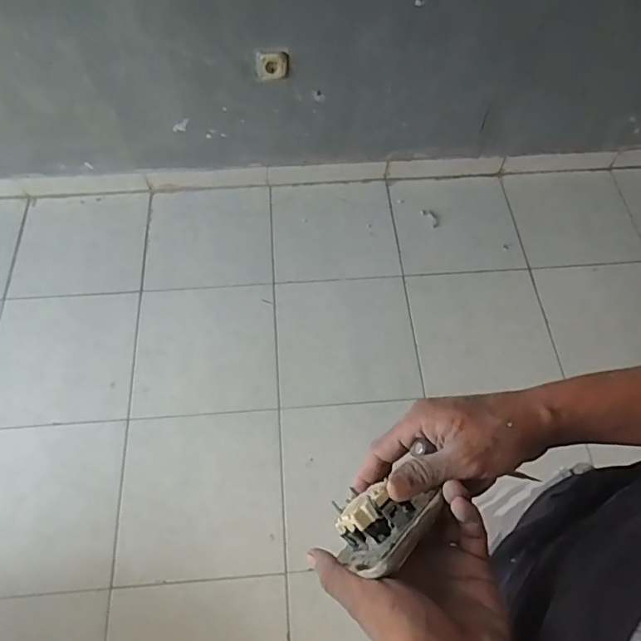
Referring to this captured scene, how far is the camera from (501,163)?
1.82m

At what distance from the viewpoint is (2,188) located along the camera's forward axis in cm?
170.3

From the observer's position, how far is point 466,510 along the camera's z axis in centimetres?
34.3

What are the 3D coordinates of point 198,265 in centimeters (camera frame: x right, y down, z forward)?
(-38.0, -17.3, 161.8)

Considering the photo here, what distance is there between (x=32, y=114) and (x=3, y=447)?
915mm

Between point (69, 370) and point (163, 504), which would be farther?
point (69, 370)

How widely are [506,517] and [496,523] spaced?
28 millimetres

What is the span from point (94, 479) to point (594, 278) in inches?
62.56

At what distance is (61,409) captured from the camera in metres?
1.38

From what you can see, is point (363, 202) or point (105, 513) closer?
point (105, 513)

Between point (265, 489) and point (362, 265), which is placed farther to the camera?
point (362, 265)

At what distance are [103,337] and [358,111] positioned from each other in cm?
101.6

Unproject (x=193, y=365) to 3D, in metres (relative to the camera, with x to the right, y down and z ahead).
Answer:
(-0.364, 0.130, 1.487)

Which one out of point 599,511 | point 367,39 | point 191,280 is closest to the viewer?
point 599,511

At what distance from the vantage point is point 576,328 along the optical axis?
1621 mm

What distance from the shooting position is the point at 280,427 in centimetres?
139.7

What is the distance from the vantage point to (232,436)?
54.41 inches

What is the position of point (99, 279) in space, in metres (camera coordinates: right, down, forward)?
(-0.676, -0.126, 1.582)

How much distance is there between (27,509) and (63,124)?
105.7 centimetres

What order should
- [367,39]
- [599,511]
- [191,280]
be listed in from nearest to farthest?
[599,511]
[367,39]
[191,280]

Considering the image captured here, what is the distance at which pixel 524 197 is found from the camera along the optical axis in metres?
1.81

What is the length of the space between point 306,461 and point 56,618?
0.66 meters

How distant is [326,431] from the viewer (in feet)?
4.57
